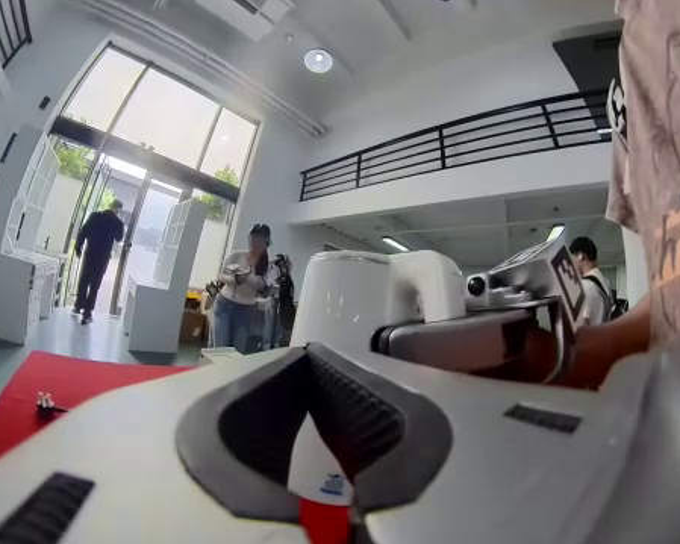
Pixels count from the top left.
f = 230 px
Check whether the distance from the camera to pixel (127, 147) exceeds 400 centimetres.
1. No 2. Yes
1
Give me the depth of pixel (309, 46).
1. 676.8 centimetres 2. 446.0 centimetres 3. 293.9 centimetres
3
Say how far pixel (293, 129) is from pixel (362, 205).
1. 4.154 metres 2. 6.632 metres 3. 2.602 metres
3
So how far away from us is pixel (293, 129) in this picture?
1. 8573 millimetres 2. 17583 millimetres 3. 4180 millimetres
3
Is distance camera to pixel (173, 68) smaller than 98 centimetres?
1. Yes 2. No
2
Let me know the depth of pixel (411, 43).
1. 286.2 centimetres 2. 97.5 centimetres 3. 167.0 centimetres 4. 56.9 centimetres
1
